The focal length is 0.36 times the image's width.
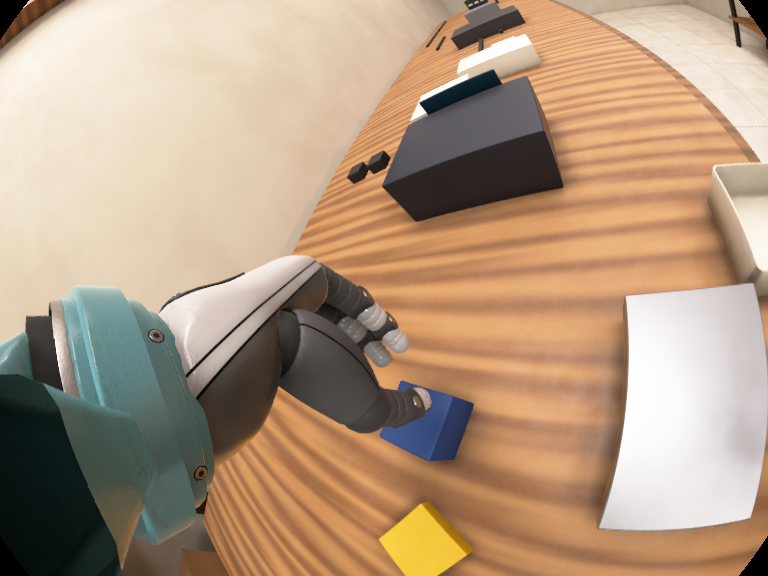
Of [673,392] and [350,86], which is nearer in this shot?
[673,392]

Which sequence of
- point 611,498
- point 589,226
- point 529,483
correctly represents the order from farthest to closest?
1. point 589,226
2. point 529,483
3. point 611,498

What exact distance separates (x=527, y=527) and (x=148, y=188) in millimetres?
924

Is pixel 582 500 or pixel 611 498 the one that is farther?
pixel 582 500

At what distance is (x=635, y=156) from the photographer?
216 mm

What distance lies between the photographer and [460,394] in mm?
256

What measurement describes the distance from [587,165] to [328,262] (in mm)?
506

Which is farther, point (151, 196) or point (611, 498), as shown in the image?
point (151, 196)

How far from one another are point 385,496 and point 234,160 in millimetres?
871

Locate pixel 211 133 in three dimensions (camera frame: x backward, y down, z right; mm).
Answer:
(-615, -458, -512)

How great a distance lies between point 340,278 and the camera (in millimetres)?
151

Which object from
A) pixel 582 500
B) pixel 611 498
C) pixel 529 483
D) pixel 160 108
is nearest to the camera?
pixel 611 498

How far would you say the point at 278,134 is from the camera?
2.575ft

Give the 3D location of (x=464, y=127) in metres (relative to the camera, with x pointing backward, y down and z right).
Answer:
(-0.324, -0.221, 0.111)

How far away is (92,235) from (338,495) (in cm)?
75.6

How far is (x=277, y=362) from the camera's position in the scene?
2.84 inches

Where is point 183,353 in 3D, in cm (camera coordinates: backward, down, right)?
(-4.9, 1.4, -4.4)

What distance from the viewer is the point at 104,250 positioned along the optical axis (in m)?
0.410

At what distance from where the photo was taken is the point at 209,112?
23.67 inches

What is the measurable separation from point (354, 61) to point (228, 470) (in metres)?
1.704

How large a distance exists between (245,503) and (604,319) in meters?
0.641

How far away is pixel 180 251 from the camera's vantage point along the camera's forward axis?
56.7 cm

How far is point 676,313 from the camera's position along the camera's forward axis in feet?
0.380
